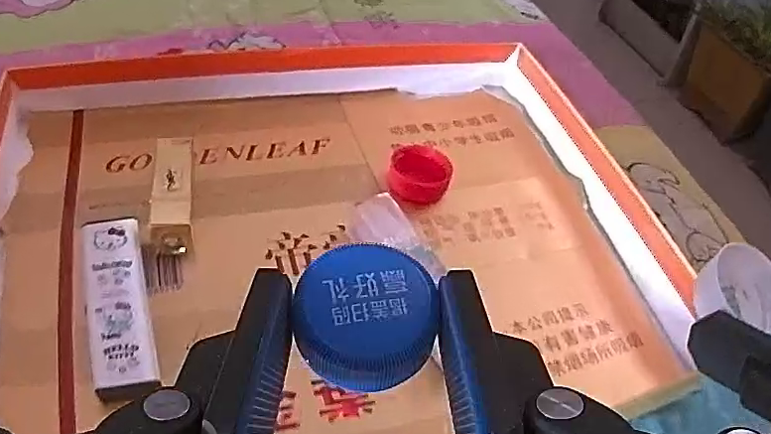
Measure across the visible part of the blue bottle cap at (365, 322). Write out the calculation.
True size ≈ 3.0 cm
Edges: (365, 244), (365, 391)
Apparent size = 391 − 244 = 147 px
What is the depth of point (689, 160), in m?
1.239
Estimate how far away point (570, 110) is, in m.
0.324
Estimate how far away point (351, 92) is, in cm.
35.4
